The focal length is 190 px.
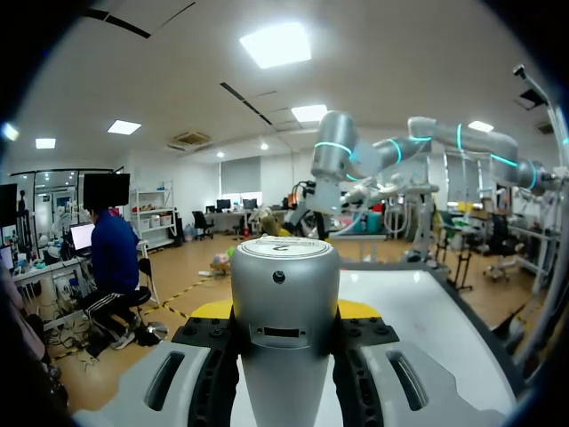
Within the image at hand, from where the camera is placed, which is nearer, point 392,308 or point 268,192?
point 392,308

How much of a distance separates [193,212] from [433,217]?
554.3 centimetres

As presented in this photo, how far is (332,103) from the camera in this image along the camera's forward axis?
8.609 feet

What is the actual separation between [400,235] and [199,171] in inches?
237.15

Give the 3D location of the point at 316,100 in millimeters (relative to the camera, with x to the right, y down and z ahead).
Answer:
(443, -1906, 2558)

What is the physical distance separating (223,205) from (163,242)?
227.0cm

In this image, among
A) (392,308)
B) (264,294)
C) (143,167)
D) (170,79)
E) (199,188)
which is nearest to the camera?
(264,294)

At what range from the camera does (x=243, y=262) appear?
2.91 inches

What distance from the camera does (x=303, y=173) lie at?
5119mm

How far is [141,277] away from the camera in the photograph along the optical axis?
228.3 cm

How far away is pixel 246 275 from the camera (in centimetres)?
7.2

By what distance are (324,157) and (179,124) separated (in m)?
3.619

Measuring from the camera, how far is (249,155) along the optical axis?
534.4 cm

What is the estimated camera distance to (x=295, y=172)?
16.952 ft

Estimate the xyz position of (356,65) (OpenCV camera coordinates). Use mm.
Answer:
(794, -1815, 1542)

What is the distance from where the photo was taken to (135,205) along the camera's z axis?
3.381 meters

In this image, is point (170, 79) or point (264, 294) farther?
point (170, 79)

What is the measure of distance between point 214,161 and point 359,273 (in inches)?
235.85

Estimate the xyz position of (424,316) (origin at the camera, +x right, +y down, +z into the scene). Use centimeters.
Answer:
(35.4, 25.1, 35.0)

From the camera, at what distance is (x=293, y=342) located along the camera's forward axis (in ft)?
0.224

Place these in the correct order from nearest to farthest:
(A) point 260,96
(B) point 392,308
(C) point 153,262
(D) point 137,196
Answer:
(B) point 392,308 → (A) point 260,96 → (C) point 153,262 → (D) point 137,196

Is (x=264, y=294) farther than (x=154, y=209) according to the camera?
No

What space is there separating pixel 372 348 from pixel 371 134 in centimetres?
459.4
